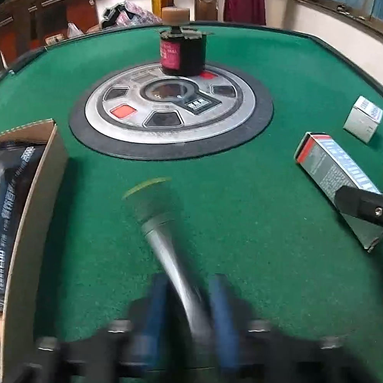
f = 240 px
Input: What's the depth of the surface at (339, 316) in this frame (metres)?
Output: Somewhere near 0.108 m.
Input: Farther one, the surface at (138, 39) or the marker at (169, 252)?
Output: The surface at (138, 39), it's more distant.
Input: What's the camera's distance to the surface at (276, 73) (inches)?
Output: 12.0 in from the camera.
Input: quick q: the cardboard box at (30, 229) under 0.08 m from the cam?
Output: No.
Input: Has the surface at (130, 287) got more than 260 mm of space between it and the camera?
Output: No.
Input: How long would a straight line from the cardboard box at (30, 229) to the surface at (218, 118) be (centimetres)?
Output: 18.1 cm
